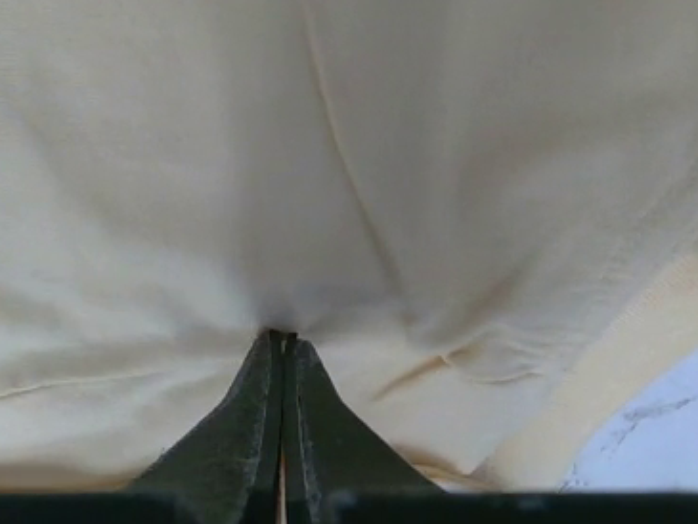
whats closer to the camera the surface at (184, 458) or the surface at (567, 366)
the surface at (184, 458)
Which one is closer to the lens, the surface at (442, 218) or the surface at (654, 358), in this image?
the surface at (442, 218)
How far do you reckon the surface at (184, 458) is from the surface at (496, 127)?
around 70 mm
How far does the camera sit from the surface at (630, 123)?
around 120 mm
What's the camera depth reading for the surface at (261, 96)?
around 113 mm
